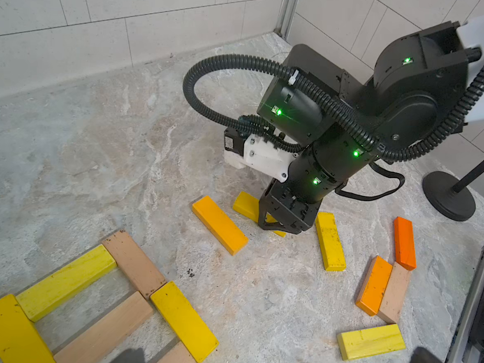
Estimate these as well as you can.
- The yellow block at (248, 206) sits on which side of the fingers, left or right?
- Hmm, left.
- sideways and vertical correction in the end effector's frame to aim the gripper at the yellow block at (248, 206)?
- It's 4.1 cm left and 11.0 cm down.
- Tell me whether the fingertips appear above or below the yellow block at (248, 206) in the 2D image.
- The fingertips appear below the yellow block at (248, 206) in the 2D image.
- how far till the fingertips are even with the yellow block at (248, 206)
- Roughly 30.5 cm.
